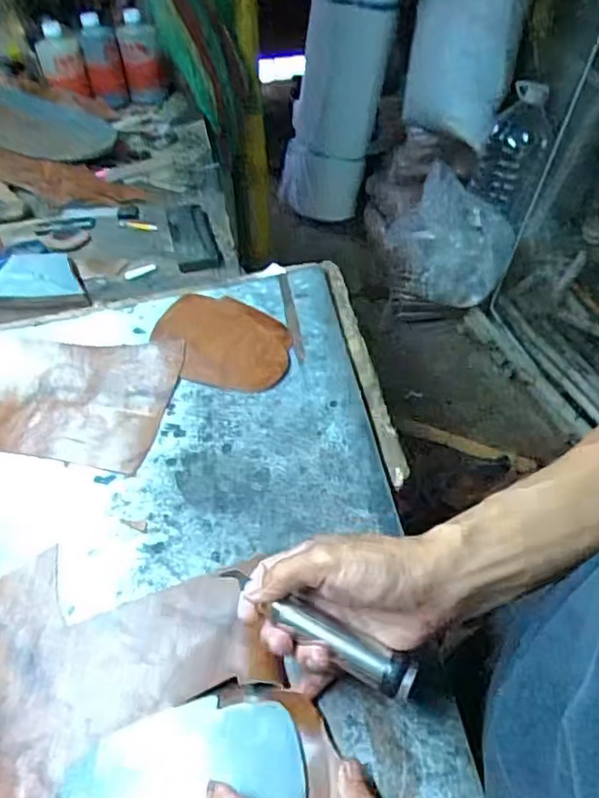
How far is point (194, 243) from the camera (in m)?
0.84
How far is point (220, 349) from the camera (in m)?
0.66
